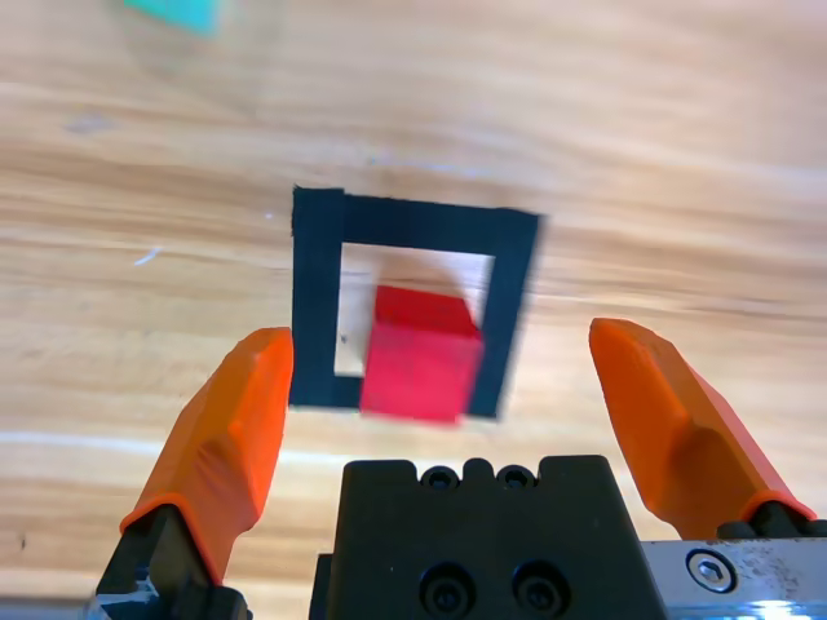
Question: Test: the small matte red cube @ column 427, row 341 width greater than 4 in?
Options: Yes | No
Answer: No

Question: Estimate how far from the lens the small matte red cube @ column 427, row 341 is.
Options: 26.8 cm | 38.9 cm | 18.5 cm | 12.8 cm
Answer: 18.5 cm

